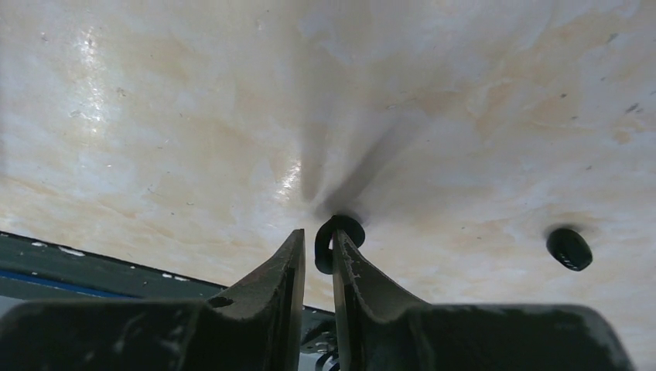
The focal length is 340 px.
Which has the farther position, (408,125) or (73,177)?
(73,177)

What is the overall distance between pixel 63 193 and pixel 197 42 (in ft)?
0.394

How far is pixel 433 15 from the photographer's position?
0.083 meters

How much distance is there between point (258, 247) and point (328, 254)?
4.9 centimetres

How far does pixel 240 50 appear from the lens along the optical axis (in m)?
0.095

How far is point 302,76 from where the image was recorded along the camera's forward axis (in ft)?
0.329

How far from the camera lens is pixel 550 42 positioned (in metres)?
0.086

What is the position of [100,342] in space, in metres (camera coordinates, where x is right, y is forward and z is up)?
(-0.021, 0.031, -0.014)

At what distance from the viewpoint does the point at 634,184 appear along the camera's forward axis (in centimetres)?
12.6

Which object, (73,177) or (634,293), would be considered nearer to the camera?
(73,177)

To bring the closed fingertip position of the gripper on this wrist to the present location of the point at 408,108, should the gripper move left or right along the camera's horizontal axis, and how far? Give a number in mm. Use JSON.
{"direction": "right", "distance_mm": 29}

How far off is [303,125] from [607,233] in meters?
0.148

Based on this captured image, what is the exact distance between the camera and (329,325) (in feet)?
0.917

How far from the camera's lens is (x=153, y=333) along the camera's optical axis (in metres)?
0.031

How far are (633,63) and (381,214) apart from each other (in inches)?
3.85

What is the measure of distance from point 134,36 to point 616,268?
0.242 meters

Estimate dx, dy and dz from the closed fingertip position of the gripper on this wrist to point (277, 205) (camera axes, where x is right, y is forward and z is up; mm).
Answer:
(-19, 5, 12)

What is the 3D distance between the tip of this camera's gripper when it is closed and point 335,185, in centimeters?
2.4

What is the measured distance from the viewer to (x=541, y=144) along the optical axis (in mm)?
113

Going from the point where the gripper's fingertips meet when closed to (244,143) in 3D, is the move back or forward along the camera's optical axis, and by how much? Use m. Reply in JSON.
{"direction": "back", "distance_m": 0.025}

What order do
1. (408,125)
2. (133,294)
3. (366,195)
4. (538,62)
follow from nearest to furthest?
(538,62)
(408,125)
(366,195)
(133,294)

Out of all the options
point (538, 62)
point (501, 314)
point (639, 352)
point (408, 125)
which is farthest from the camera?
point (639, 352)

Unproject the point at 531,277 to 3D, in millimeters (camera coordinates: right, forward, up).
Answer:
(118, 192, -52)

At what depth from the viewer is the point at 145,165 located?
0.453 ft

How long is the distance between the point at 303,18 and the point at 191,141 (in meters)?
0.065

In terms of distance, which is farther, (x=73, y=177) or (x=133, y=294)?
(x=133, y=294)

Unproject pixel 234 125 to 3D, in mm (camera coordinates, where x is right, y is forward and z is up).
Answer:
(-33, 118, 22)
